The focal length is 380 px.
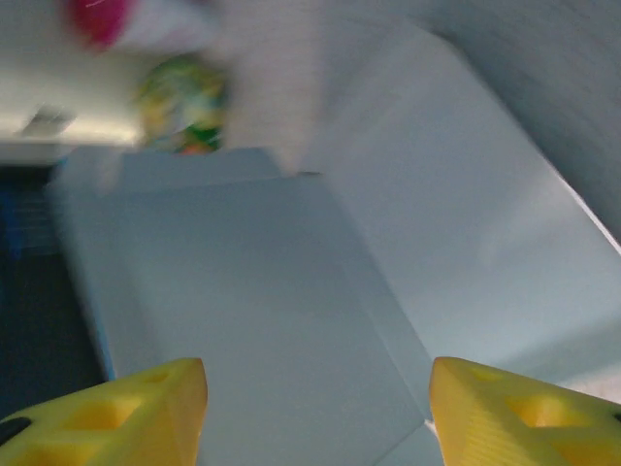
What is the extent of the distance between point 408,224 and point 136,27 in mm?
290

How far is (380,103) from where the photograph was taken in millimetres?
266

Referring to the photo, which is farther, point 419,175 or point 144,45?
point 144,45

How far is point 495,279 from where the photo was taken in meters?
0.22

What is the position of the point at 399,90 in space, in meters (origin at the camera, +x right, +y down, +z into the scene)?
(0.059, -0.099, 0.256)

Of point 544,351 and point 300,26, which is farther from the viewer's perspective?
point 300,26

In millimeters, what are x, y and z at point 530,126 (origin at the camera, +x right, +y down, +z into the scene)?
(120, -60, 206)

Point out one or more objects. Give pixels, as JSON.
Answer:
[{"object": "box panels", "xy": [262, 311]}]

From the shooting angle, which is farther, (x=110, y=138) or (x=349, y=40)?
(x=110, y=138)

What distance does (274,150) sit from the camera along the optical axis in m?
0.34

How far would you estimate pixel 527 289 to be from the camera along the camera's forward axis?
213mm

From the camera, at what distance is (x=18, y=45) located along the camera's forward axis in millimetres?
321

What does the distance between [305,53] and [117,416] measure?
30.0 cm

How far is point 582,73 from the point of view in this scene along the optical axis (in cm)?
18.9

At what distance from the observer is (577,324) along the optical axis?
198 millimetres

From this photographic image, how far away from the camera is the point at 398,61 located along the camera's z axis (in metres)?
0.25

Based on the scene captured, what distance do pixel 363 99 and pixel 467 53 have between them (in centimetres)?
7.5

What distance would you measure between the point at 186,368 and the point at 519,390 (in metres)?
0.07
